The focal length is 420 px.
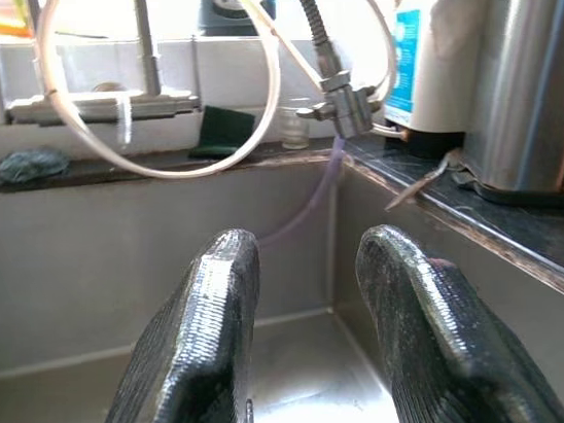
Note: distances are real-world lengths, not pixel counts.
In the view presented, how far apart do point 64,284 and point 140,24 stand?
29.2cm

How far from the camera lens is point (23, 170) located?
0.409 m

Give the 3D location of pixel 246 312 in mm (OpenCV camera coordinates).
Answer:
(-6, 18, 73)

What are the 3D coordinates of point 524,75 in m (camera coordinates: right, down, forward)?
(0.177, -0.099, 0.298)

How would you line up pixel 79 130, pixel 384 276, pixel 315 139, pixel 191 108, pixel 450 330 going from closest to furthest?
pixel 450 330 → pixel 384 276 → pixel 79 130 → pixel 191 108 → pixel 315 139

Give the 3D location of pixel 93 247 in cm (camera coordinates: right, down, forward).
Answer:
(-20.9, 4.0, 45.3)

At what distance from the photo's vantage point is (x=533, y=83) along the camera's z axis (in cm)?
29.7

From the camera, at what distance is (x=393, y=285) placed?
8.0cm

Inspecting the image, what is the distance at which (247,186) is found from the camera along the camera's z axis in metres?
0.480

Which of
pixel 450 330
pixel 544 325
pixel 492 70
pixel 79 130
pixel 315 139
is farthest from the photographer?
pixel 315 139

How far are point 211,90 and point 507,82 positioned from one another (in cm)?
31.6

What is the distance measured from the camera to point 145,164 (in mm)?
455

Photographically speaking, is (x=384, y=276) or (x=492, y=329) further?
(x=384, y=276)

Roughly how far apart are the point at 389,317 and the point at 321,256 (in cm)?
46.1

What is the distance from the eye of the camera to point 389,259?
0.273 ft

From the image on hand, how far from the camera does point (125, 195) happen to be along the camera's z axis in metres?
0.443

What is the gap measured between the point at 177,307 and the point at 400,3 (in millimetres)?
472

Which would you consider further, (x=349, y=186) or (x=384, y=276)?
(x=349, y=186)

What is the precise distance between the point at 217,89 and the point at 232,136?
5.8 cm

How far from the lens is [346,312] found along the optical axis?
52.7 centimetres

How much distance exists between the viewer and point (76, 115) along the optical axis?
0.399 m

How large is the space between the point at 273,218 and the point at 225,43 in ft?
0.700

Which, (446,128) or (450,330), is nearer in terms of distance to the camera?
(450,330)
